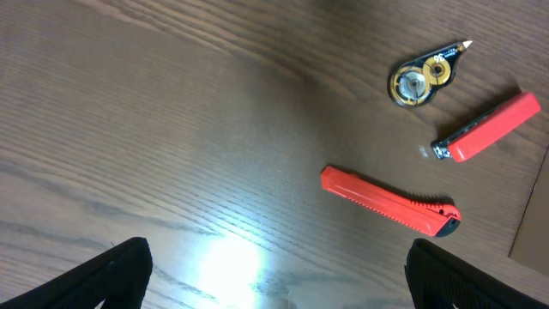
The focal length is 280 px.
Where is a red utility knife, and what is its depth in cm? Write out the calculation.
Position in the image: (433, 218)
Endpoints: (322, 182), (457, 225)
Apparent span = √((457 − 322)² + (225 − 182)²) = 142 px
Physical span ≈ 14.5 cm
Distance from the camera = focal length × physical span ÷ apparent span = 280 × 14.5 ÷ 142 = 28.6 cm
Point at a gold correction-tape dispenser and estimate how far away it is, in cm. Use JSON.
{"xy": [425, 74], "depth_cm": 28.0}
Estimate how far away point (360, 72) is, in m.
0.293
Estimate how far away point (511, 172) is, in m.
0.296
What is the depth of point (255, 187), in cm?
29.4
